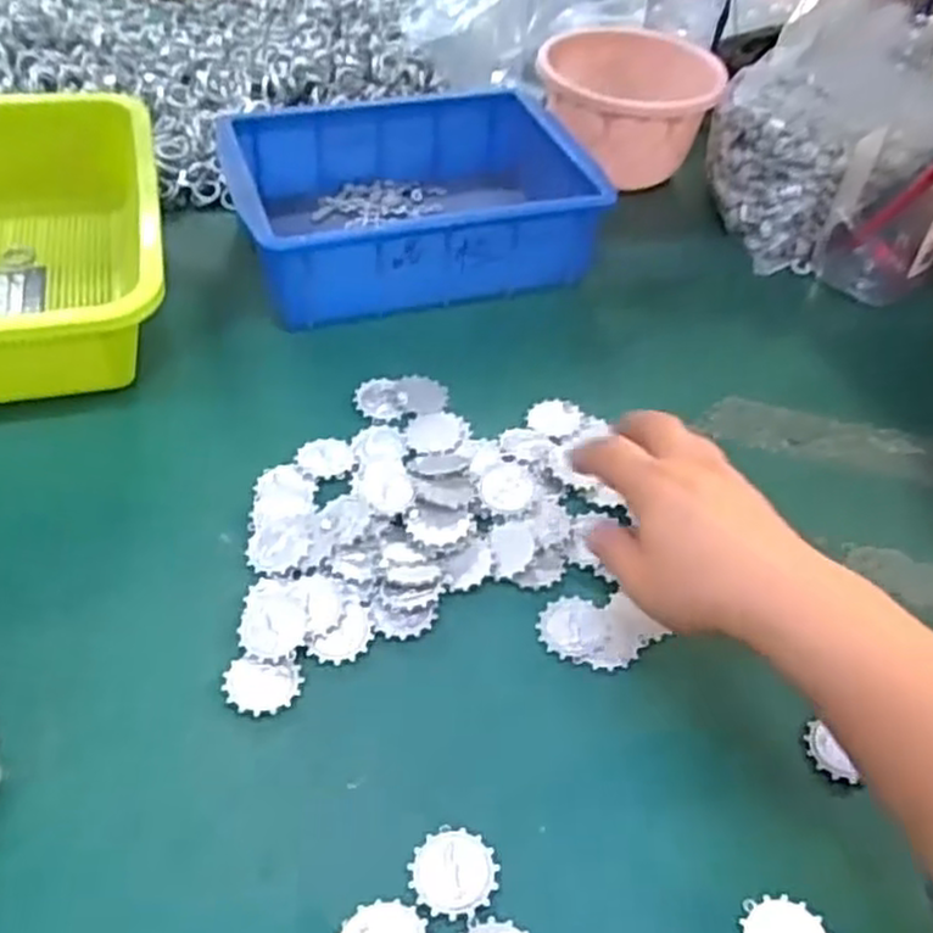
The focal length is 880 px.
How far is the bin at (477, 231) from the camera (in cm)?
63.6
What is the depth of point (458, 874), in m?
0.344
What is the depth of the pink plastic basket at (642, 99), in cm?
71.2
